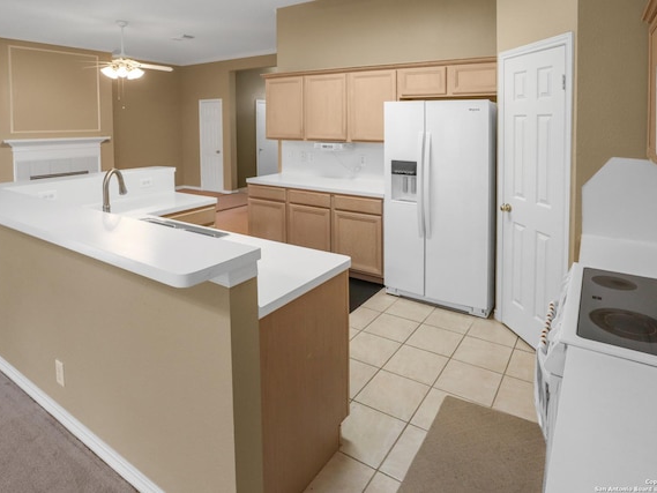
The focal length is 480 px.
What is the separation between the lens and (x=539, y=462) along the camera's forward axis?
2137 millimetres

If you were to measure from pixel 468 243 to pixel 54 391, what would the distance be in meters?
2.92

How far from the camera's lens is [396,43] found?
15.9ft

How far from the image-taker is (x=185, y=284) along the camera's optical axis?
127 centimetres

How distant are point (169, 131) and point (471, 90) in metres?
7.61

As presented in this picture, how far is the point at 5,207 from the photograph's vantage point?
2297 millimetres

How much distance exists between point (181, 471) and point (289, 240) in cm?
348

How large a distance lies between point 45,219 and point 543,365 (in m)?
1.97

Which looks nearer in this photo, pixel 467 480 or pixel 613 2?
pixel 467 480

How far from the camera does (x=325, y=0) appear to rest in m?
5.25

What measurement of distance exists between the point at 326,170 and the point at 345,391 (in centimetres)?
369

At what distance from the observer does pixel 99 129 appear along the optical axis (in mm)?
8294

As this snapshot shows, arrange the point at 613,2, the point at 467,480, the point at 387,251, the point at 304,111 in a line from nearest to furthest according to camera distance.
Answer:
the point at 467,480 → the point at 613,2 → the point at 387,251 → the point at 304,111

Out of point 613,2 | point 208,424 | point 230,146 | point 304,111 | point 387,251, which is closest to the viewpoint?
point 208,424

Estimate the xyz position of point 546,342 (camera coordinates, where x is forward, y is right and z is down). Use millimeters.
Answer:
(1605, 733, 322)

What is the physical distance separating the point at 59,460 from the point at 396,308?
261cm

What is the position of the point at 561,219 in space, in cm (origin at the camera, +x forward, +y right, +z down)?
(289, 141, -16)

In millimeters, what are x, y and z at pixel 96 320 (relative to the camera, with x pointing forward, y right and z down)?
(1973, -967, 308)

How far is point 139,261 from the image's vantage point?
54.4 inches

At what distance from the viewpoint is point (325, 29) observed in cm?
532

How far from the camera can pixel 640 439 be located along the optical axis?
889 millimetres

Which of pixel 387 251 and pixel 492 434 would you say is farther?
pixel 387 251

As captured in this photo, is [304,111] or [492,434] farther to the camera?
[304,111]
